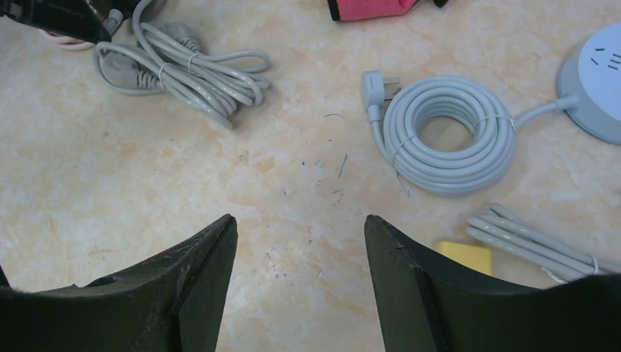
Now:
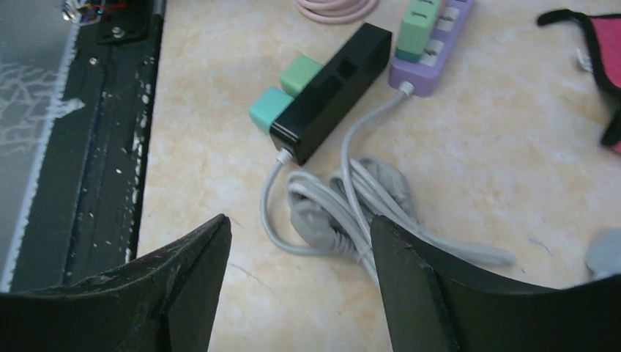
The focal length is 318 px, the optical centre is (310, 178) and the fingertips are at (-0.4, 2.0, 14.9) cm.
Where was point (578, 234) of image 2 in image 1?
[352, 92]
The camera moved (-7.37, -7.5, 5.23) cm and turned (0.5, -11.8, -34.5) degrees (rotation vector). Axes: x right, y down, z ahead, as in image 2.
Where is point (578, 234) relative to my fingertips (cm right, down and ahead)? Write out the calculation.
Same point in image 1: (352, 92)
Lens distortion: small
With the camera's turn undone = (352, 92) rotated by (-0.5, 11.8, 34.5) degrees = (462, 151)
Parallax in x = 462 − 578 = -116 px
Pixels from centre = 462 − 310 = 152 px
Depth = (focal length × move right − pixels from centre × move ahead) / parallax = (318 × (-7.37) − 152 × 5.23) / (-116) = (-2343.66 − 794.96) / (-116) = -3138.62 / (-116) = 27.1 cm
Right of the camera ≈ 23.2 cm
Down from the camera ≈ 4.9 cm
Offset = (right, down, depth) − fingertips = (23.2, 4.9, 27.1) − (-0.4, 2.0, 14.9) = (23.6, 2.9, 12.2) cm
Would closing now pinch that exact spot? no
